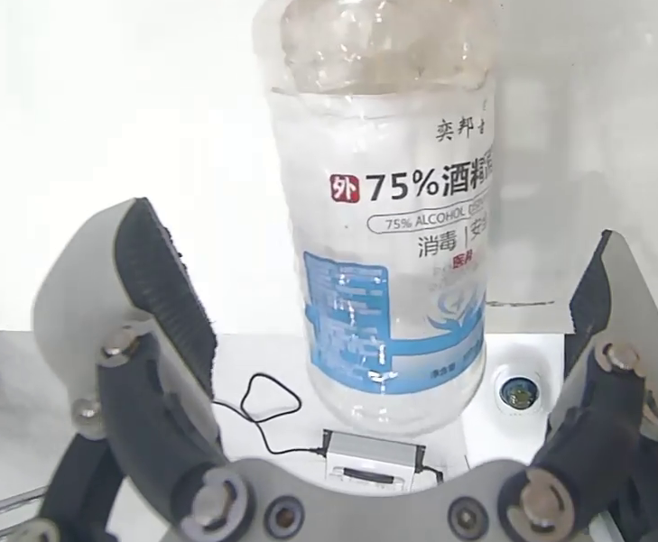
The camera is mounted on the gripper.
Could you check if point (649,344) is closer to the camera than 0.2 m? yes
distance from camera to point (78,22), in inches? 6.3 in
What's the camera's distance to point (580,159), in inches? 5.6 in
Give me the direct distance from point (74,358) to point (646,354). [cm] 12.0 cm
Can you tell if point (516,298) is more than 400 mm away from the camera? no
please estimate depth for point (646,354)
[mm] 86 mm
